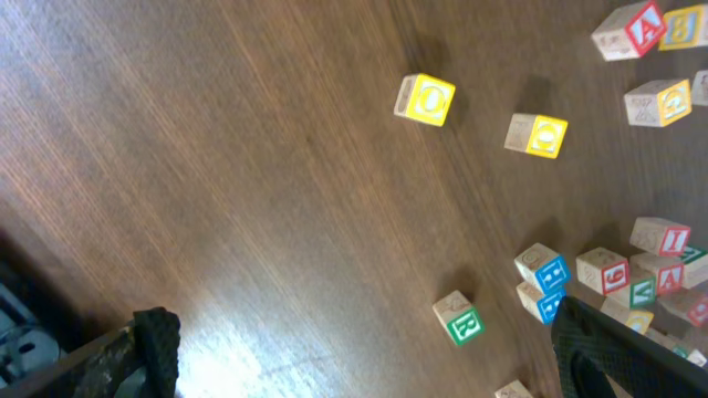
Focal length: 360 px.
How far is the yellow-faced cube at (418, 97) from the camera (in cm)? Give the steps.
Physical size: about 3.9 cm
Endpoints: (399, 91), (449, 107)
Apparent size = sqrt((449 - 399)^2 + (107 - 91)^2) = 52 px
Distance from the camera = focal length * physical size / apparent size = 360 * 3.9 / 52 = 27.0 cm
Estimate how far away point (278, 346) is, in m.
0.32
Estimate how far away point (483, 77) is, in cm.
29.5
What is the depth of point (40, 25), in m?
0.23
